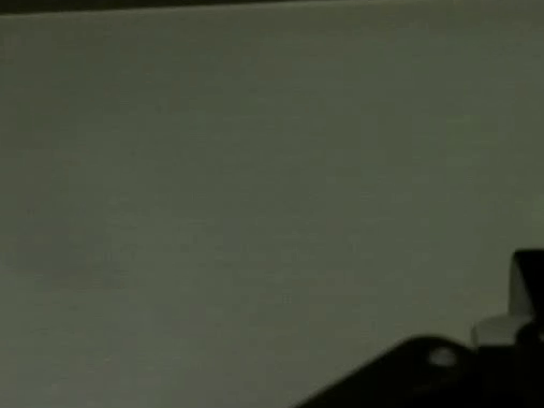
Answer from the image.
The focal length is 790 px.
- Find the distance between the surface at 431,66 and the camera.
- ~350 mm
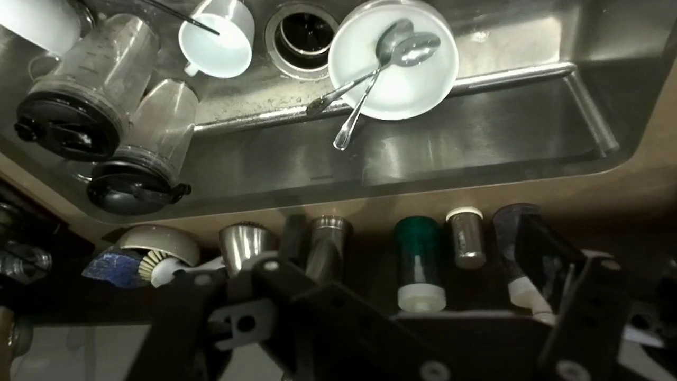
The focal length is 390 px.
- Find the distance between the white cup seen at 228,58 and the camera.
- ~477 mm
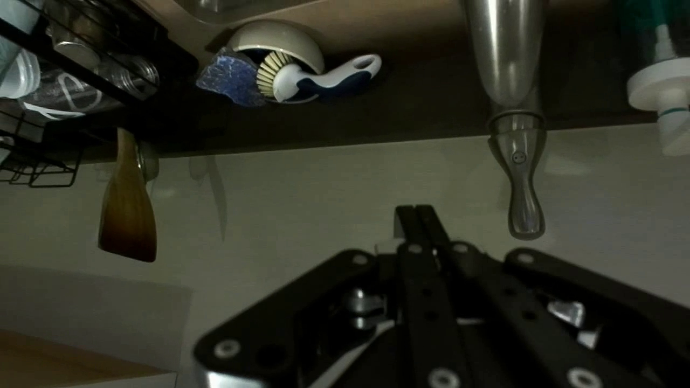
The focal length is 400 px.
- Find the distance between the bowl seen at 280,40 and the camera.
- ~459 mm
